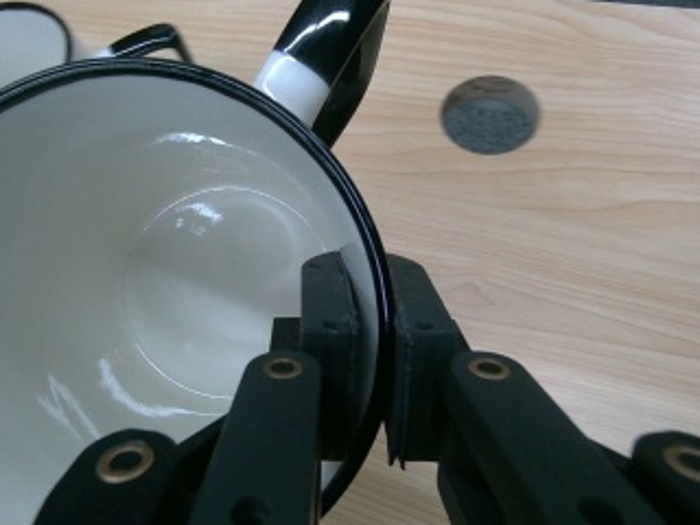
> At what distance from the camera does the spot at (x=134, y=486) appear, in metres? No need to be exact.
0.05 m
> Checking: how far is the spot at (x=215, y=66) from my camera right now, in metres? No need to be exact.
0.29 m
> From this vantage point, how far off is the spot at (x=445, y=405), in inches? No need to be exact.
3 in
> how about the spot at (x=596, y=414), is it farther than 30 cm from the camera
no
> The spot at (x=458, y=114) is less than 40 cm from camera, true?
yes
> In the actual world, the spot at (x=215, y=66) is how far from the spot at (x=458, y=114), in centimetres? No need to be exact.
15 cm
